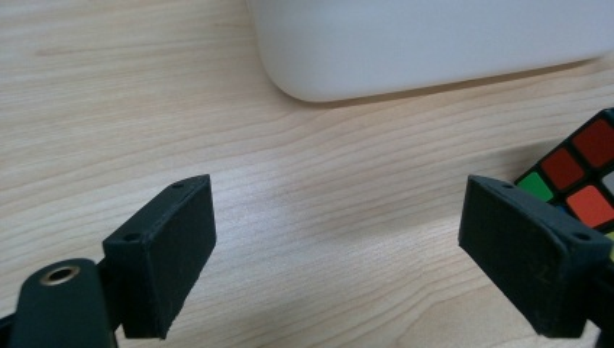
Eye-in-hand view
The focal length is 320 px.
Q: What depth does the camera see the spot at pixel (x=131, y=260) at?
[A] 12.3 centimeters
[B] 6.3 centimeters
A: B
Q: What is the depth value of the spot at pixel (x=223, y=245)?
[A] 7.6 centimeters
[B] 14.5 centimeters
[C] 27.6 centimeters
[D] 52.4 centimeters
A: B
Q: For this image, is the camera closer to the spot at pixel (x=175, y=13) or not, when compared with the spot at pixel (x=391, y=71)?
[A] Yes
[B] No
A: B
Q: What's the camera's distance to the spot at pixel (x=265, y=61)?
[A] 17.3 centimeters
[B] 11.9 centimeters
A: A
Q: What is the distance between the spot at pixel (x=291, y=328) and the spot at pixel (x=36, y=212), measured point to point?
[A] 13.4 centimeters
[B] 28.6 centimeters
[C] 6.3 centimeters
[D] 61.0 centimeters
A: A
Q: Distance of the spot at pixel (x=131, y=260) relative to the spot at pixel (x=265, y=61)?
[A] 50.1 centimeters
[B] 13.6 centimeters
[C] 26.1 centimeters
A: B
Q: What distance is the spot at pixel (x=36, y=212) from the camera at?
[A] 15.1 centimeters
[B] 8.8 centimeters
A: A
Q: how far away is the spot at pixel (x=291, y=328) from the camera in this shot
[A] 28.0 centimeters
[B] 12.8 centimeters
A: B
